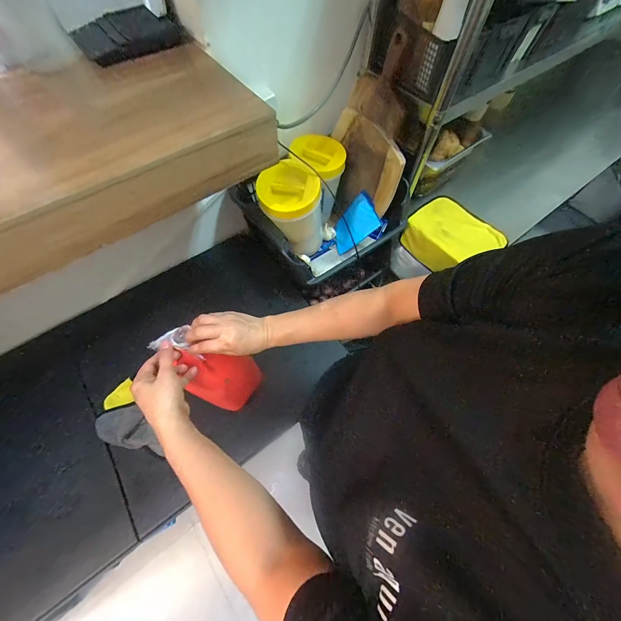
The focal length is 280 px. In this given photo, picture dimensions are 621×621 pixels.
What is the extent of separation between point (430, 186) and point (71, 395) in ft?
3.904

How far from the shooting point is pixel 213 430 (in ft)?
2.172

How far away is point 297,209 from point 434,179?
49.0 centimetres

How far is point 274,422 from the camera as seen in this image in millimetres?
700

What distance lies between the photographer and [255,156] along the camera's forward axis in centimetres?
48.5

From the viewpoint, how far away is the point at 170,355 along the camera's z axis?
420 millimetres

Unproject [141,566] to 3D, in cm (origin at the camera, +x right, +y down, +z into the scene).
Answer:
(-64.9, 98.6, 107.5)

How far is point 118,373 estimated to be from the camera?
30.80 inches

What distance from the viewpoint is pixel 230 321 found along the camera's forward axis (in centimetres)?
44.8

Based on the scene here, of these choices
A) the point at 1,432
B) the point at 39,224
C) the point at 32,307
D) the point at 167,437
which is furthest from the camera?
the point at 32,307

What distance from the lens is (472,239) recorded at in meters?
0.838

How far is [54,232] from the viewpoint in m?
0.405

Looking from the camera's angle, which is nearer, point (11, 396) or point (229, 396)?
point (229, 396)

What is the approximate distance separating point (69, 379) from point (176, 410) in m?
0.563

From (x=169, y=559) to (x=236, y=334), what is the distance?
1.267m

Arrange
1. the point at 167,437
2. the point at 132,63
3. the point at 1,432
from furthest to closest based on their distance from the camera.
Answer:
1. the point at 1,432
2. the point at 132,63
3. the point at 167,437

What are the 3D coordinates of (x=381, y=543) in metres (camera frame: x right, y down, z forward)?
(0.047, 0.155, 0.186)

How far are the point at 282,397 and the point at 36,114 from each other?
2.350 feet

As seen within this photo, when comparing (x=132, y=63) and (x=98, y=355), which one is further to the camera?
(x=98, y=355)

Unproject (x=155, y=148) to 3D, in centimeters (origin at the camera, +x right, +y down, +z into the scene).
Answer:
(-23.2, -24.1, 41.6)

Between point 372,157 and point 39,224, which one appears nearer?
point 39,224

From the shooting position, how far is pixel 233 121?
445mm

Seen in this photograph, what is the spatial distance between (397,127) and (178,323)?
846 millimetres
